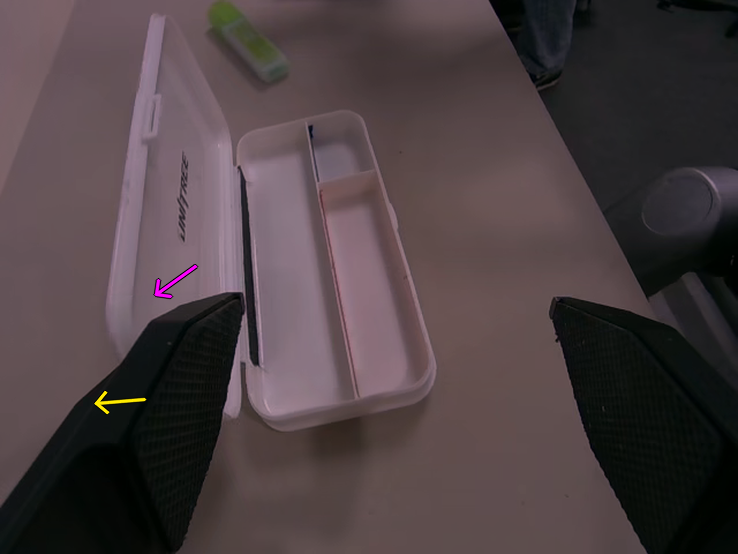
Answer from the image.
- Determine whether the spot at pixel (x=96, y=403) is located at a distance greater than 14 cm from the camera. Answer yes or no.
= No
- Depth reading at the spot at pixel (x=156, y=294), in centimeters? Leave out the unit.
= 12.2
